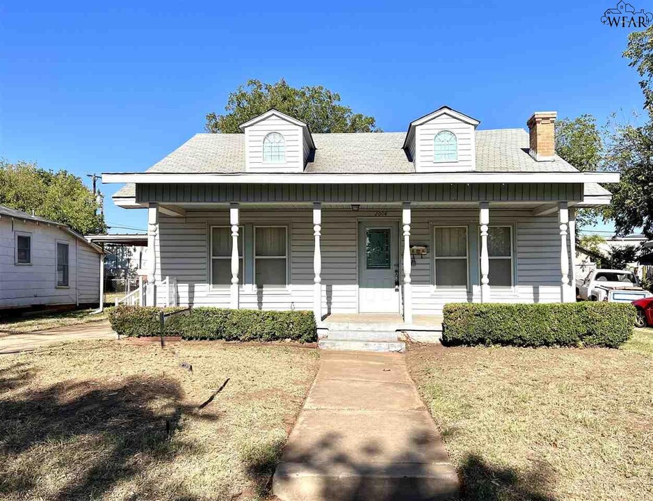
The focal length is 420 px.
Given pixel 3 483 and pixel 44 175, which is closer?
pixel 3 483

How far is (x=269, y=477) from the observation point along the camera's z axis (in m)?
3.02

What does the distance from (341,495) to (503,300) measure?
28.1 feet

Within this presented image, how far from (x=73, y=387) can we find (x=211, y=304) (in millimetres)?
5354

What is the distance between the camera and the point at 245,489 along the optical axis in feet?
9.44

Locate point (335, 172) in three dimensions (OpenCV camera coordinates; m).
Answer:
(0.19, -1.68, 8.99)

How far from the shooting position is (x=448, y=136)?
9.69 meters

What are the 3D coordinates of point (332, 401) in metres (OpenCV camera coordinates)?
(0.07, 1.73, 4.83)

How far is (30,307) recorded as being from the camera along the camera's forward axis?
1388cm

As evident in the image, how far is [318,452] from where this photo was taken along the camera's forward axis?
133 inches

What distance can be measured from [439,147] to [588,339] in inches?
197

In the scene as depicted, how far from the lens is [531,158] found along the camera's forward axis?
33.1 ft

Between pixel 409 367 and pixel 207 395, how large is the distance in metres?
3.27

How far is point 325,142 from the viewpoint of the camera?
12.0 metres

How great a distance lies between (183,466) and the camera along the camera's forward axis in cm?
312

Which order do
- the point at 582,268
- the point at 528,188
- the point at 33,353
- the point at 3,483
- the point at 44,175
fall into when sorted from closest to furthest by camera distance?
1. the point at 3,483
2. the point at 33,353
3. the point at 528,188
4. the point at 582,268
5. the point at 44,175

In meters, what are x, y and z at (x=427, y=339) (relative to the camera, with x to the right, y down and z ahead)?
(1.98, 1.74, 8.26)

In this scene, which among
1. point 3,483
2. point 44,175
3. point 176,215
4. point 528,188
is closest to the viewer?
point 3,483

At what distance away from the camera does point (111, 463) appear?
316cm

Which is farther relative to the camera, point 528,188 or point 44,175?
point 44,175

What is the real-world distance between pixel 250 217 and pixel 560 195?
22.9ft

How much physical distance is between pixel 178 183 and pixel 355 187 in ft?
12.1

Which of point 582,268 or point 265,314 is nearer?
point 265,314
